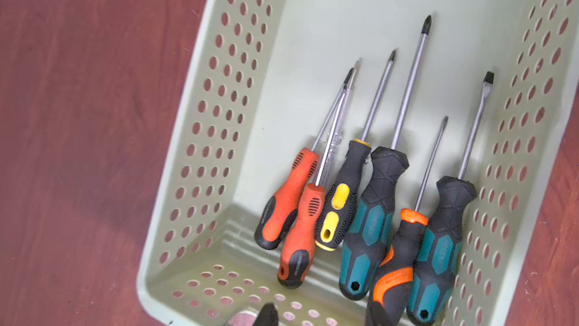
<question>Report the depth value at the pale green bin @ column 210, row 110.</question>
<answer>It's 0.214 m away.</answer>
<question>How far do I need to slide sideways to line up with the pale green bin @ column 210, row 110?</question>
<answer>0.088 m left, approximately.</answer>
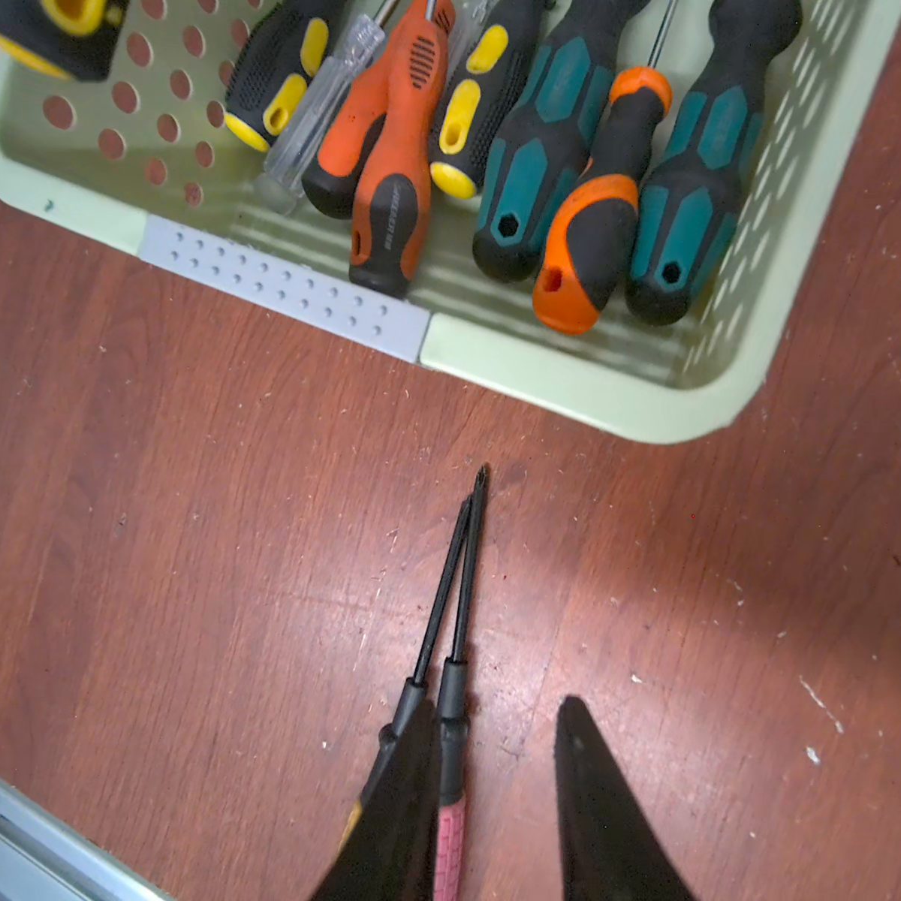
<question>Report the depth value at the pink-handled screwdriver @ column 453, row 836.</question>
<answer>It's 0.168 m away.</answer>
<question>How far do I need to slide sideways to line up with the pink-handled screwdriver @ column 453, row 836?</question>
<answer>0.019 m left, approximately.</answer>
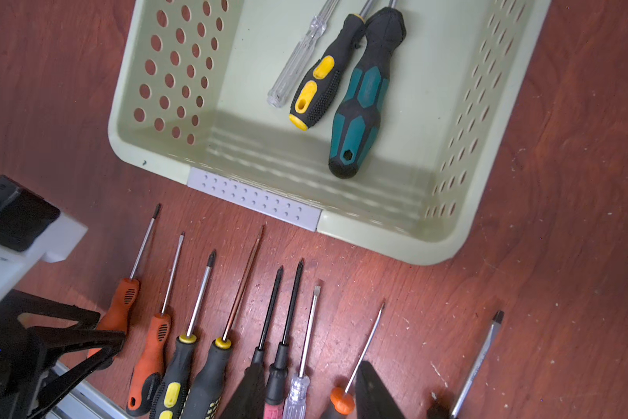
<question>Report the depth value at the bin @ column 396, row 238.</question>
<answer>It's 0.120 m away.</answer>
<question>How far do I need to slide sideways to line up with the bin @ column 396, row 238?</question>
<answer>0.036 m right, approximately.</answer>
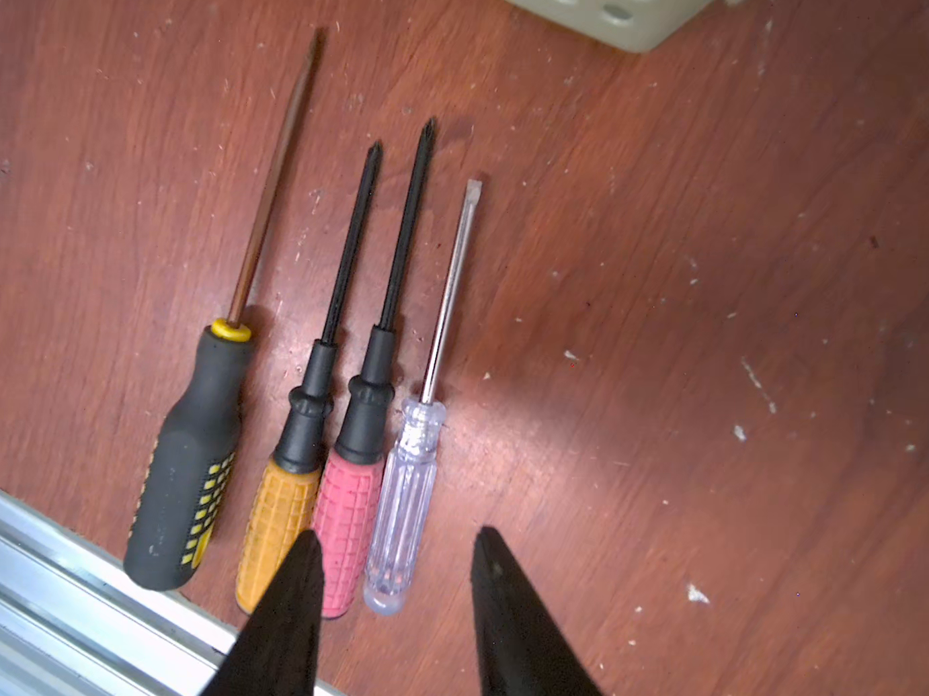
<question>Report the depth value at the black-and-yellow screwdriver @ column 186, row 469.</question>
<answer>It's 0.155 m away.</answer>
<question>How far do I need to slide sideways to line up with the black-and-yellow screwdriver @ column 186, row 469?</question>
<answer>0.077 m left, approximately.</answer>
